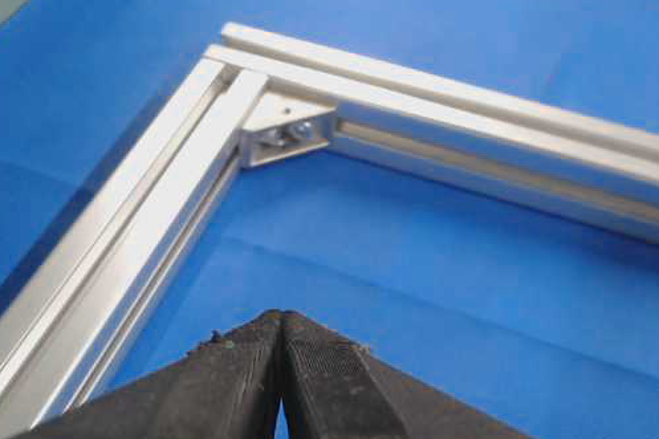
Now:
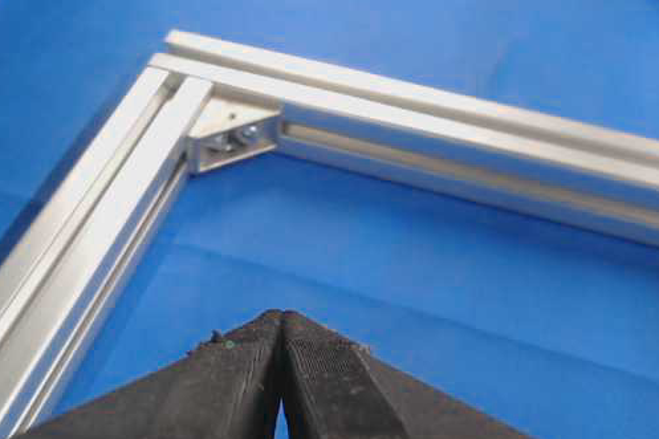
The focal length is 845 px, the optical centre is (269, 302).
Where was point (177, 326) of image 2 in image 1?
[224, 321]
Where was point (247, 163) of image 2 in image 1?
[300, 160]
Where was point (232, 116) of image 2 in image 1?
[287, 110]
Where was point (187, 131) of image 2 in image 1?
[241, 125]
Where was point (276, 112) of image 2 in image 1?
[331, 108]
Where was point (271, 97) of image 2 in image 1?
[325, 93]
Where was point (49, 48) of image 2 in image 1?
[102, 37]
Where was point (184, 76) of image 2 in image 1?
[239, 68]
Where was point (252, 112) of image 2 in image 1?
[307, 107]
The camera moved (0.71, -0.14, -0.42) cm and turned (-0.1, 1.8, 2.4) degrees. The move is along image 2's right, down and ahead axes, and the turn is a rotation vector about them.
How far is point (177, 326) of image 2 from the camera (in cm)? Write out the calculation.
Match in image 1: (224, 321)
Lens distortion: small
Without the rotation = (224, 321) rotated by (0.1, -1.8, -2.4) degrees = (198, 322)
Disparity in x = 198 - 177 = 21 px
Pixels from centre = 198 - 269 = -71 px
Depth = (focal length * move right - pixels from centre * move ahead) / disparity = (845 * 0.71 - (-71) * (-0.42)) / 21 = (599.95 - 29.82) / 21 = 570.13 / 21 = 27.1 cm
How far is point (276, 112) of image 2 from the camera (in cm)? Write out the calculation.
Match in image 1: (331, 108)
Lens distortion: small
Without the rotation = (331, 108) rotated by (0.1, -1.8, -2.4) degrees = (296, 105)
Disparity in x = 296 - 276 = 20 px
Pixels from centre = 296 - 269 = 27 px
Depth = (focal length * move right - pixels from centre * move ahead) / disparity = (845 * 0.71 - 27 * (-0.42)) / 20 = (599.95 - (-11.34)) / 20 = 611.29 / 20 = 30.6 cm
